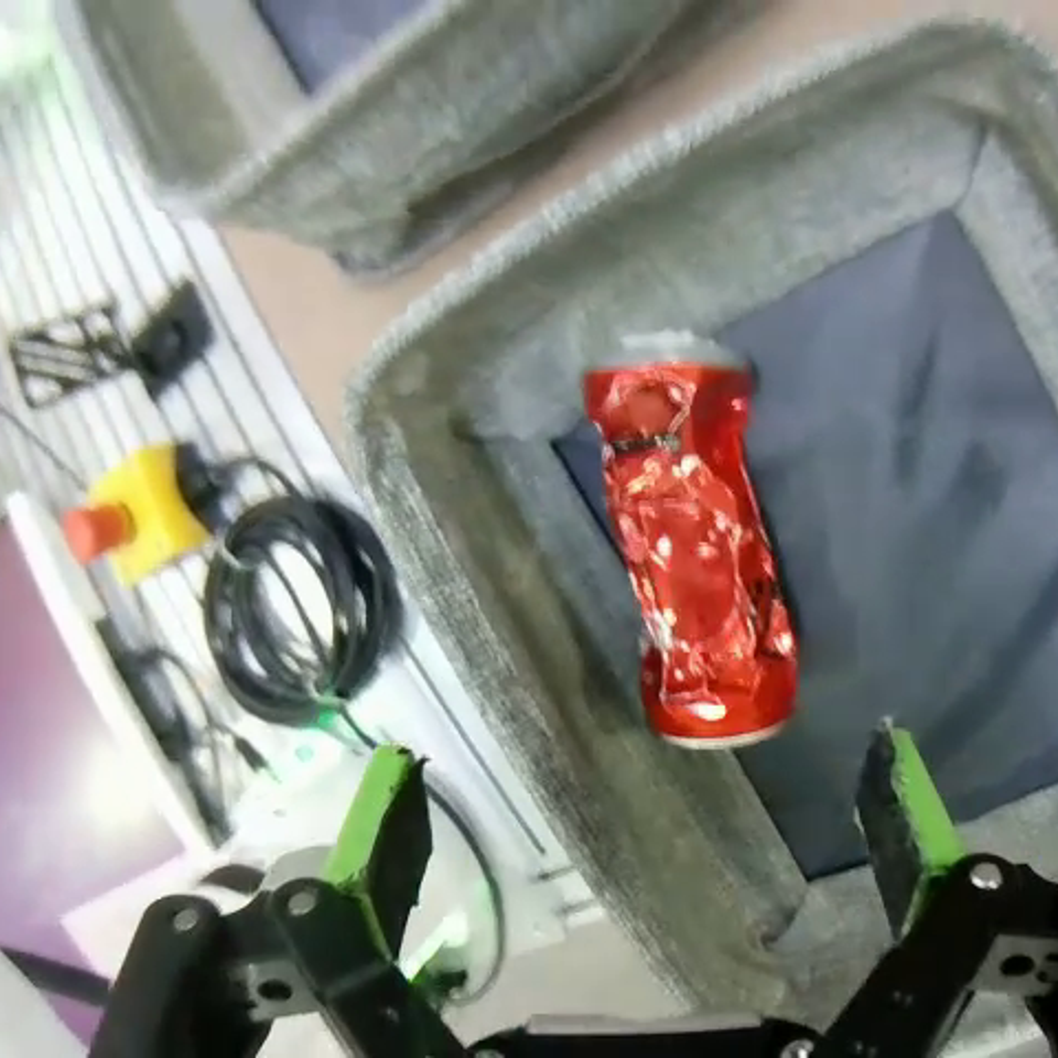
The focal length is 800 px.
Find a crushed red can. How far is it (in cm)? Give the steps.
Location: (693, 552)
Opposite edges: (621, 553), (764, 528)
Size in the image = √((764 - 621)² + (553 - 528)²) = 145 px
Actual size ≈ 4.5 cm
Depth = focal length × actual size / size in the image = 800 × 4.5 / 145 = 24.8 cm
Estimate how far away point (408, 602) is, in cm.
48.2
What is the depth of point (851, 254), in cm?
24.1
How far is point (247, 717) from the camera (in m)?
0.519
